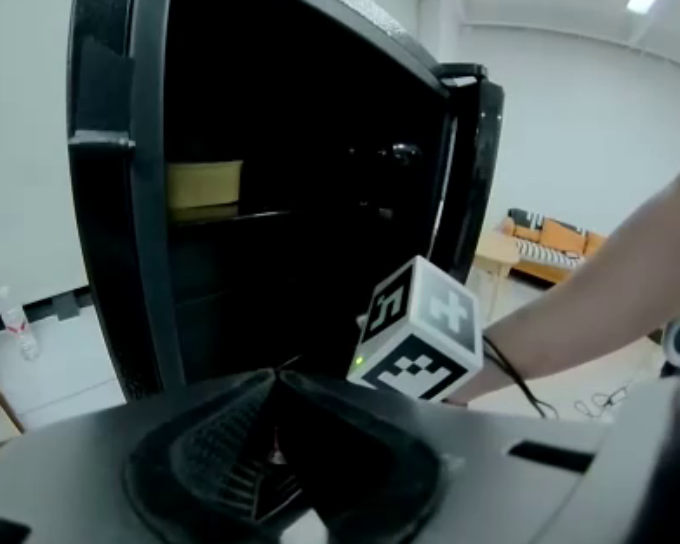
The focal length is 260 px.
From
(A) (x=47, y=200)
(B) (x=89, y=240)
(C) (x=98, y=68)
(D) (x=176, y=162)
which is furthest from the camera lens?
(A) (x=47, y=200)

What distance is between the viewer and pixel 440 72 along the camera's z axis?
257mm

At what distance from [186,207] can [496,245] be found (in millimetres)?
2294

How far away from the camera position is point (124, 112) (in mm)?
59

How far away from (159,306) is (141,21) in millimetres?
115

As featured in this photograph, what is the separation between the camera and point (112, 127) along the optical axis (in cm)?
5.8

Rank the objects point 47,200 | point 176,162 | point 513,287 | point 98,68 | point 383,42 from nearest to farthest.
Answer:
point 98,68
point 383,42
point 176,162
point 47,200
point 513,287

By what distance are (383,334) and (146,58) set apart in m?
0.187

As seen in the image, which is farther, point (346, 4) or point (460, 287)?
point (460, 287)

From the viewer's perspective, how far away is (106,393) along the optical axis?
58.6 cm

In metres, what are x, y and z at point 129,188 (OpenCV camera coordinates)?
(-0.074, -0.029, 0.071)

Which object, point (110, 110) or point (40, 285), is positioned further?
point (40, 285)

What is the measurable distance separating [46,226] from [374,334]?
0.888 metres

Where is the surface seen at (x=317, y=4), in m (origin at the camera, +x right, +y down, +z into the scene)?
(-0.003, -0.148, 0.105)

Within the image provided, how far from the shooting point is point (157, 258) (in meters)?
0.090

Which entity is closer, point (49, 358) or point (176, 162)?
point (176, 162)

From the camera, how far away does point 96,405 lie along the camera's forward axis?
0.544 meters

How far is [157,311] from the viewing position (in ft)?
0.322

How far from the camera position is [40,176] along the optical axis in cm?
38.0

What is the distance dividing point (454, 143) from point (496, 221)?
3.200 m

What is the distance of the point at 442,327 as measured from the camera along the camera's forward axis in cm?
16.3

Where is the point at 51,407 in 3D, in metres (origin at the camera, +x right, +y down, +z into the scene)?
(-0.793, 0.440, 0.439)

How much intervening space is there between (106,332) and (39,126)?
0.788m
